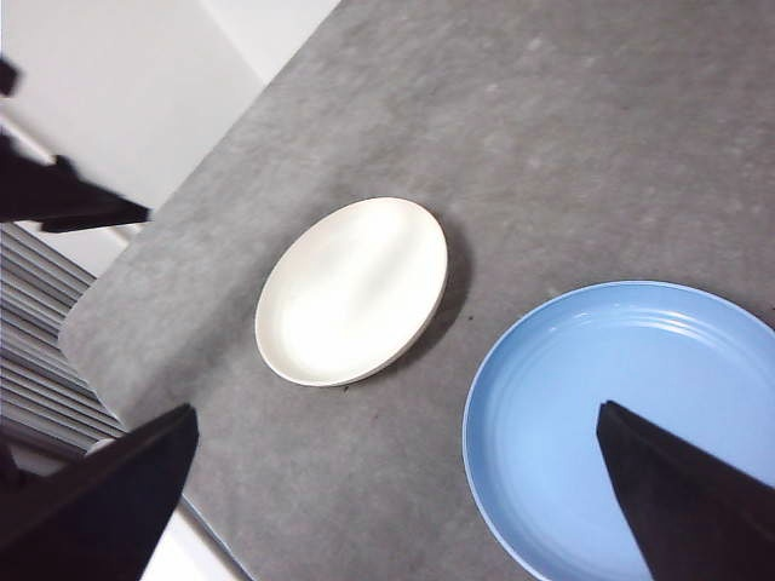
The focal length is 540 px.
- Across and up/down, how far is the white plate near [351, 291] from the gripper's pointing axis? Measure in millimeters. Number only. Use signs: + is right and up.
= -43, -117
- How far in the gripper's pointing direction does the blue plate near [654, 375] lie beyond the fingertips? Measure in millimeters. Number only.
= 200
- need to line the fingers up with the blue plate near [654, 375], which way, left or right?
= right
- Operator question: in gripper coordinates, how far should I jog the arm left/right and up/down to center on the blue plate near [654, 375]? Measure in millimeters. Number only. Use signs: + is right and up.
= 163, -106
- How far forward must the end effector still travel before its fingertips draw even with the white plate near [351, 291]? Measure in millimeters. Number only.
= 376
